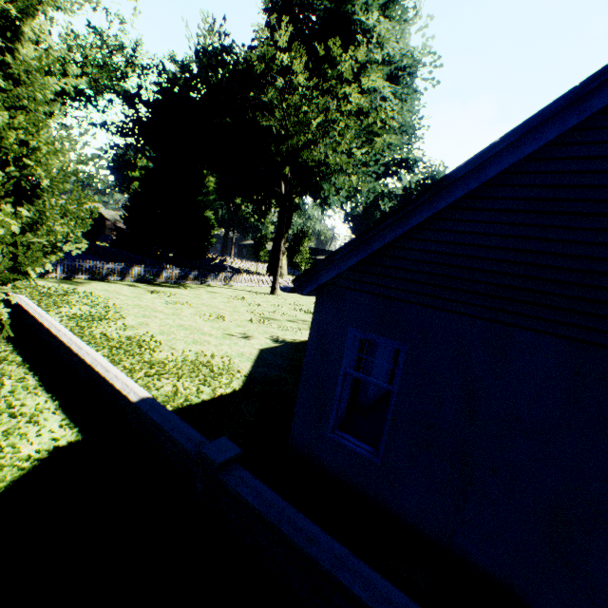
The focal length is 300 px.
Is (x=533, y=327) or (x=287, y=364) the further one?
(x=287, y=364)

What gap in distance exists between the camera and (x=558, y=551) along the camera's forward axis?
3.70 m

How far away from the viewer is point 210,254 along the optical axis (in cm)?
6931

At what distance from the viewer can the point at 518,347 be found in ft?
12.8

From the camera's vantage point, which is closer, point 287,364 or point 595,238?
point 595,238

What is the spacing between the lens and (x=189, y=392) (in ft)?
25.4

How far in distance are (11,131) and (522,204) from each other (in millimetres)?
7878

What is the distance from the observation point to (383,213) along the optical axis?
6712 cm

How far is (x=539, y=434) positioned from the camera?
379cm

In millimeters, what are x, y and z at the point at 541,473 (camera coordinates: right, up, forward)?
(2951, -2111, 3785)

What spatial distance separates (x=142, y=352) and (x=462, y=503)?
9.28m

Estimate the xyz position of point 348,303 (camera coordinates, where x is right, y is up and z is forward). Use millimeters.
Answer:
(773, 8, 5316)

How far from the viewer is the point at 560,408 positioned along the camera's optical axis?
12.0ft

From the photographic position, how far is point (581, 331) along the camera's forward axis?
3.54 meters

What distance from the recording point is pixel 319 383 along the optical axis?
18.7 ft

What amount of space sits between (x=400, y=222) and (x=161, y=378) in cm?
736

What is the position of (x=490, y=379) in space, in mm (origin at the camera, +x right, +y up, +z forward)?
(2509, -1015, 4086)

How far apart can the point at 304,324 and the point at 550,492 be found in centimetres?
1509

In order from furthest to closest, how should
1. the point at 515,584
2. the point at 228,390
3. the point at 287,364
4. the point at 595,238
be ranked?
the point at 287,364 > the point at 228,390 > the point at 515,584 > the point at 595,238

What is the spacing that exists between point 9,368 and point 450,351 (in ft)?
32.4

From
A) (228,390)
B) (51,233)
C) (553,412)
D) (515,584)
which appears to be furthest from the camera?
(228,390)

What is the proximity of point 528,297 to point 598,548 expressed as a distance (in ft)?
9.71

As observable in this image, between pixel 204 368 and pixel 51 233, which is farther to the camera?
pixel 204 368
